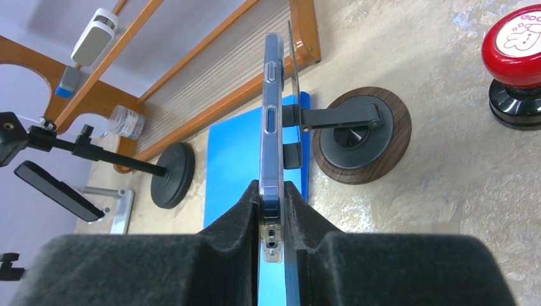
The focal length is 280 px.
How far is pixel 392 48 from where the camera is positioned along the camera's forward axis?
26.1cm

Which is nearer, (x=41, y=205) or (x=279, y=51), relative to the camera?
(x=279, y=51)

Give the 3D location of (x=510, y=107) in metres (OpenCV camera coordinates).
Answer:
(0.144, -0.031, 0.168)

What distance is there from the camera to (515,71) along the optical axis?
0.131 m

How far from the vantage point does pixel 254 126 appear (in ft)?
1.096

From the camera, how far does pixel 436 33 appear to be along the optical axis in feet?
0.776

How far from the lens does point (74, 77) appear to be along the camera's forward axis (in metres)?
0.483

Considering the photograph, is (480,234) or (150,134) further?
(150,134)

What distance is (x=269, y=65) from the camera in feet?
0.548

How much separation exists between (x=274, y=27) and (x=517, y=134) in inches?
12.43

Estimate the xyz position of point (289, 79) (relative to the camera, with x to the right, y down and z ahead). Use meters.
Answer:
(0.017, -0.094, 0.332)

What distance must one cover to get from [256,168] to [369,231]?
142 mm

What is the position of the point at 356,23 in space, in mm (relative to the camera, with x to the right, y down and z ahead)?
(88, -146, 300)

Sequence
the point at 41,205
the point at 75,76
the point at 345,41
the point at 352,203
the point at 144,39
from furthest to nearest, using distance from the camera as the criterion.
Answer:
1. the point at 41,205
2. the point at 144,39
3. the point at 75,76
4. the point at 345,41
5. the point at 352,203

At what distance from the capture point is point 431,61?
0.231 meters

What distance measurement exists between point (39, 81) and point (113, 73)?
0.623 ft

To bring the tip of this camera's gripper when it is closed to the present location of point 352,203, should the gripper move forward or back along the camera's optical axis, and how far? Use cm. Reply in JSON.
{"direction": "forward", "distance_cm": 9.1}

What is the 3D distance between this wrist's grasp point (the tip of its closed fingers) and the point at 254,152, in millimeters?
178

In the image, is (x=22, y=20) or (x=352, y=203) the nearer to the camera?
(x=352, y=203)

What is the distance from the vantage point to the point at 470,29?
8.58 inches

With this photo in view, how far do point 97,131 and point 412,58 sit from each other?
3.042ft

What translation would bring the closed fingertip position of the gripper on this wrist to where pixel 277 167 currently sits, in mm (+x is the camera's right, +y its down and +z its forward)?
(2, -11, -26)

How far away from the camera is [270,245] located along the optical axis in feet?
0.418

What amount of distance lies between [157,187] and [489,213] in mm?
433

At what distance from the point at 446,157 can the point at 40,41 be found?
719mm

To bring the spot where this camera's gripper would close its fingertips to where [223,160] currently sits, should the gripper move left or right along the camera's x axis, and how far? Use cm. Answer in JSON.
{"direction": "left", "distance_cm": 6.6}

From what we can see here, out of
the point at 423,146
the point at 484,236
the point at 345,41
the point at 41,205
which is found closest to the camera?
the point at 484,236
